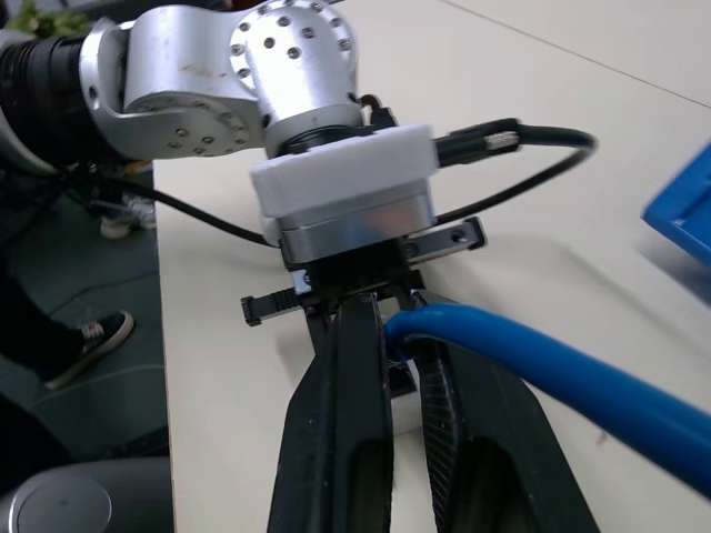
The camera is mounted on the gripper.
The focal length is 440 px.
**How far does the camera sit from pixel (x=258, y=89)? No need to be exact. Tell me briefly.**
In this image, the depth of pixel (x=258, y=89) is roughly 7 in.

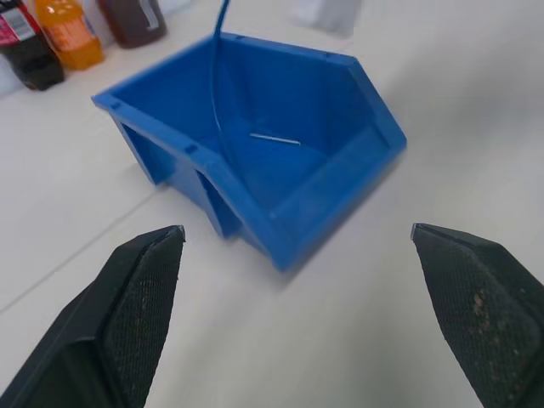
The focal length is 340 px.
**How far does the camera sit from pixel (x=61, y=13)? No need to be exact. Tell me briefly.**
In this image, the depth of pixel (x=61, y=13) is roughly 18 in.

